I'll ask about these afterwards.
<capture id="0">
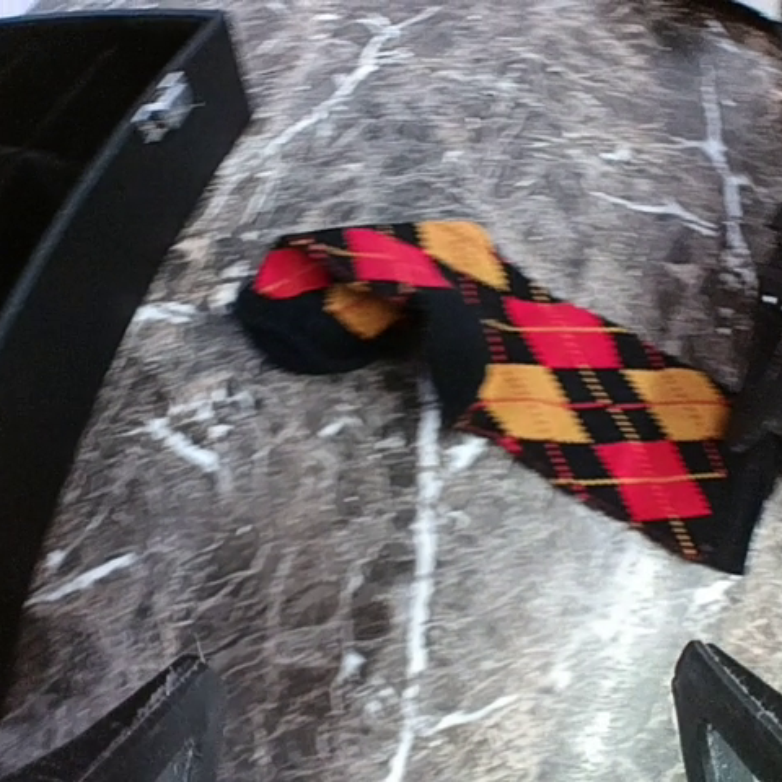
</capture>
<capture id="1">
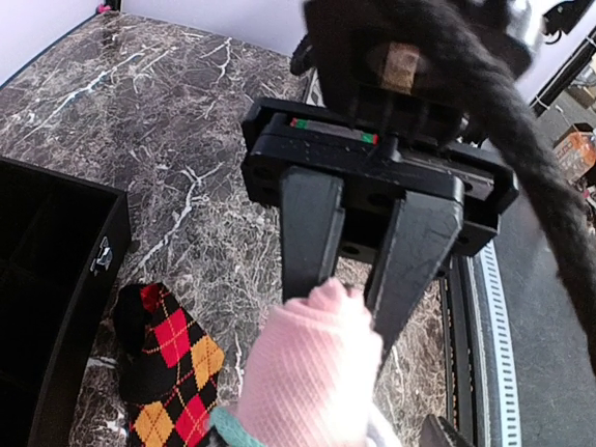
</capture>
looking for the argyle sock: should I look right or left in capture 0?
right

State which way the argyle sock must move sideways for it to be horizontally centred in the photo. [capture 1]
right

